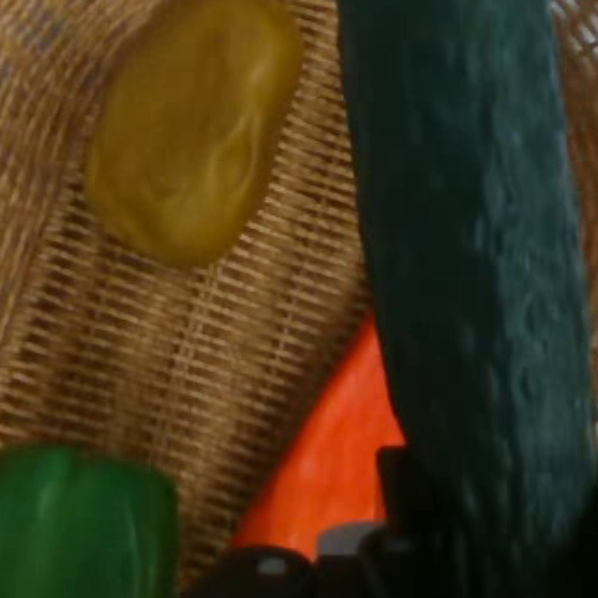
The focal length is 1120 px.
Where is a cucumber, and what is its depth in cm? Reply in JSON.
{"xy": [452, 86], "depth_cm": 13.9}
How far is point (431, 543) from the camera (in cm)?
13.9
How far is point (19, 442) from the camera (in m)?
0.362
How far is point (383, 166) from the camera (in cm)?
14.5
